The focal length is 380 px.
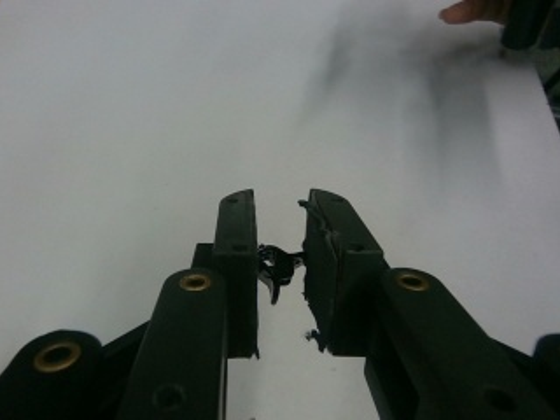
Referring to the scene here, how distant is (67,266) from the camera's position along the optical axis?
8.31 inches

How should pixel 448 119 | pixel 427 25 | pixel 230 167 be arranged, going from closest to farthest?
1. pixel 230 167
2. pixel 448 119
3. pixel 427 25

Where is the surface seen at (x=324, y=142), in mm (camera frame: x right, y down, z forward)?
(30, -47, 269)

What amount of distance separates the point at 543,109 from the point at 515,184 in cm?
7.9

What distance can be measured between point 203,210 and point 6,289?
4.79 inches

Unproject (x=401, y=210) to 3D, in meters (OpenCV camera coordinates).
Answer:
(0.073, 0.001, 0.240)

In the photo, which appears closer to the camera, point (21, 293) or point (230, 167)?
point (21, 293)

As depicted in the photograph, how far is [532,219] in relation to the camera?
0.239 meters

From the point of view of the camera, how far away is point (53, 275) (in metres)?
0.207

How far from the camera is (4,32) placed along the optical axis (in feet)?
1.090

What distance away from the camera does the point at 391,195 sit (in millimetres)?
246

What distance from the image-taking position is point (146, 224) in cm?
22.9

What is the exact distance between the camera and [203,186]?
0.807ft

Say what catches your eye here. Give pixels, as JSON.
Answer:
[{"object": "tiny black clip", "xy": [277, 265]}]

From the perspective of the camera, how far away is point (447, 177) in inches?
10.02

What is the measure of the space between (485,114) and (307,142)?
0.131 metres

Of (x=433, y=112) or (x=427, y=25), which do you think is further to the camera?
(x=427, y=25)

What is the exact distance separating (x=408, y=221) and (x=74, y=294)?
0.652 feet
